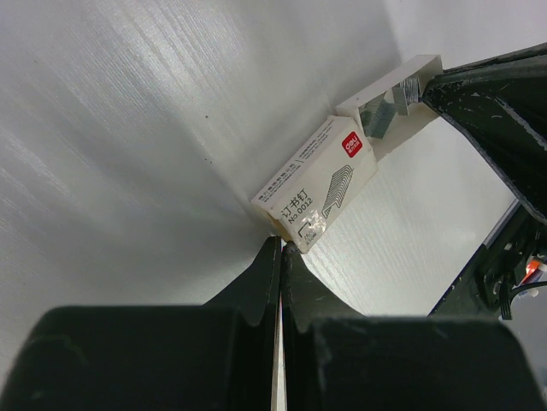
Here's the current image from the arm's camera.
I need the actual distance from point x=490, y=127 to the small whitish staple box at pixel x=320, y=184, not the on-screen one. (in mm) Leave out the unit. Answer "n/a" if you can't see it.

80

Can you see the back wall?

No.

